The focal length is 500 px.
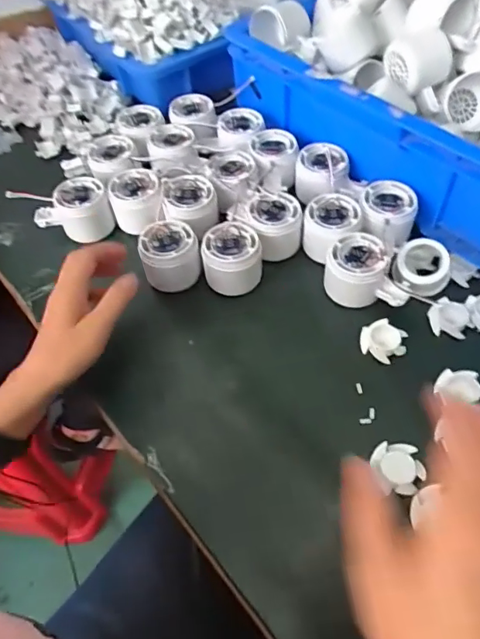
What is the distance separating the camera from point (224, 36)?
1.994 feet

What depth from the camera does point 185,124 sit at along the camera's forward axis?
59.7cm

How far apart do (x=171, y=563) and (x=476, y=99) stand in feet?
1.967

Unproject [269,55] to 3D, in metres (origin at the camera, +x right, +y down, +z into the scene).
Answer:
(0.032, -0.289, 0.546)

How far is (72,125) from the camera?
2.188 ft

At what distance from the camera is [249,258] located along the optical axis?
0.471 metres

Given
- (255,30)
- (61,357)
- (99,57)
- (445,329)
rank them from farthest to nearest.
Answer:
(99,57) > (255,30) > (445,329) > (61,357)

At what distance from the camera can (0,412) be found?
0.393 meters

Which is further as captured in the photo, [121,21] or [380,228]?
[121,21]

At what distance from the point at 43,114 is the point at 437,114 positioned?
50.4cm

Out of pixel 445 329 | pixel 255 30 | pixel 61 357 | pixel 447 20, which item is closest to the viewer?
pixel 61 357

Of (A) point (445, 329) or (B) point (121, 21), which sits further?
(B) point (121, 21)

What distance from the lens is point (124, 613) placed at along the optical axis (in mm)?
519

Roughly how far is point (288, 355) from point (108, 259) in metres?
0.189

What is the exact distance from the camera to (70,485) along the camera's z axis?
938 mm

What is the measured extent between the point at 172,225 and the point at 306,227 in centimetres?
13.4

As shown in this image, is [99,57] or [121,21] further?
[99,57]

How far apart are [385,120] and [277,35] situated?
18.3 cm

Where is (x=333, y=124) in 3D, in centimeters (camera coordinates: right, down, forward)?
(10.1, -21.2, 54.2)

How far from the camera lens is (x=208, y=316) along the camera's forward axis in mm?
504

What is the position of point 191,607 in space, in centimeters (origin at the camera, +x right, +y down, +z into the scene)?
(-4.9, 29.0, 50.2)

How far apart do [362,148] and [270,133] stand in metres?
0.110

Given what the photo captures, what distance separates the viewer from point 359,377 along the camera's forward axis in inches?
17.88
